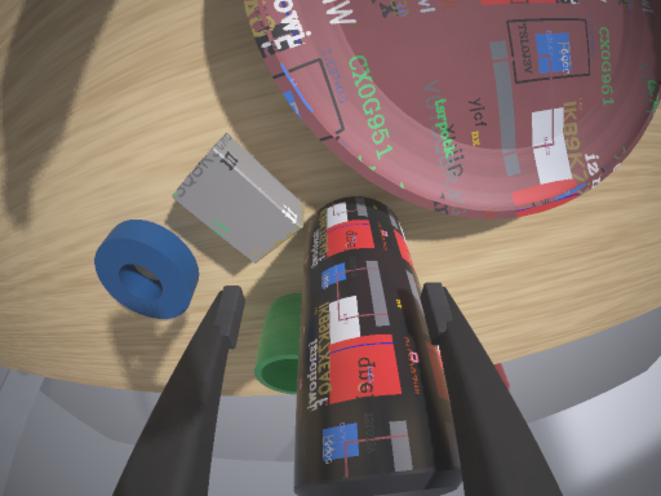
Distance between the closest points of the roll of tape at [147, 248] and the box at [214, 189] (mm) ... 37 millimetres
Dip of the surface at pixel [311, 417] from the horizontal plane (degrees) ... 90°
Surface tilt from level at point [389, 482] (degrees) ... 47°
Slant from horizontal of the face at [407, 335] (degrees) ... 90°
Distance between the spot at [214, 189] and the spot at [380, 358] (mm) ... 99 millimetres
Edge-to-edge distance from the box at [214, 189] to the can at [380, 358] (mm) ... 6 millimetres
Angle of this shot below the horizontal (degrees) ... 51°
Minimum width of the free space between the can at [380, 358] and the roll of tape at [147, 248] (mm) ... 73 millimetres
